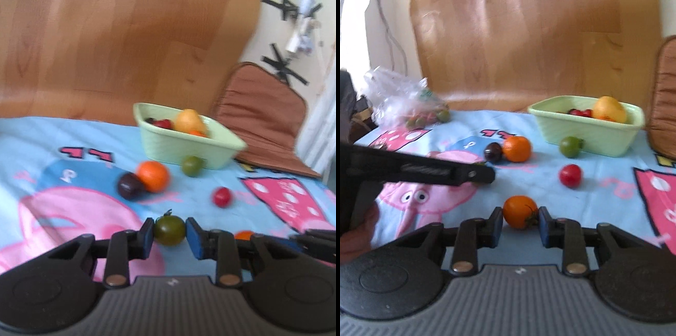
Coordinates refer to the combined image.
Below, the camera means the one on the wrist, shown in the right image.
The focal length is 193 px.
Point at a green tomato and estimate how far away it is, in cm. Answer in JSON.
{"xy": [570, 147], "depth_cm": 24.0}
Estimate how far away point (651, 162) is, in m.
0.224
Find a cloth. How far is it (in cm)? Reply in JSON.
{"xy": [601, 196], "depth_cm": 18.0}
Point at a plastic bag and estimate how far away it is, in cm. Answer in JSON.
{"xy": [405, 103], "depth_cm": 40.3}
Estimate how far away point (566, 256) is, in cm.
6.3
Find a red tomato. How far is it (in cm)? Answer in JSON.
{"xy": [570, 175], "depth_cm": 19.1}
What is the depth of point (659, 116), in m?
0.316
